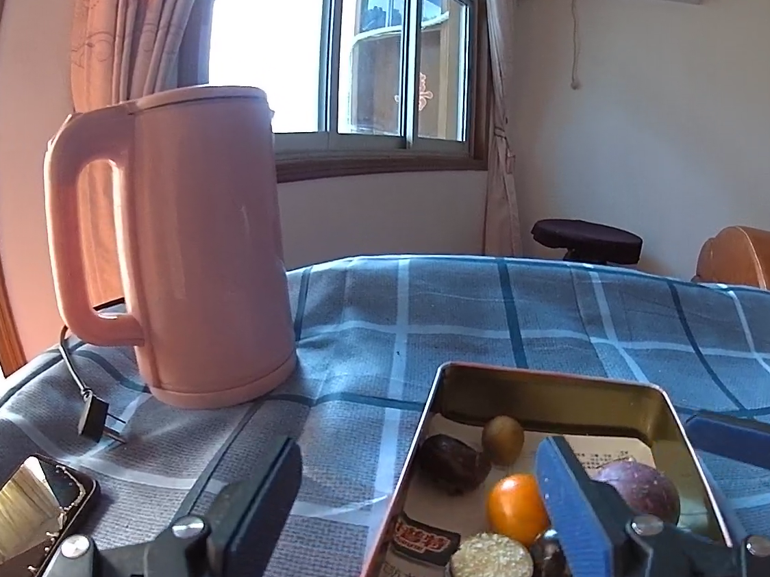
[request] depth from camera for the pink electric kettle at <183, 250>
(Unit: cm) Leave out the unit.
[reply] 24.9
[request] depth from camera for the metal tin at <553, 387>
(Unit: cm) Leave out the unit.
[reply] 25.0
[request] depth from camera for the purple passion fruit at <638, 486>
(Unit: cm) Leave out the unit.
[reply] 16.1
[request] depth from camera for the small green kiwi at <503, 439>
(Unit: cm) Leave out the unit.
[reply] 23.5
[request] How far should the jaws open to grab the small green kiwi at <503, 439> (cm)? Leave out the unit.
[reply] 2.6
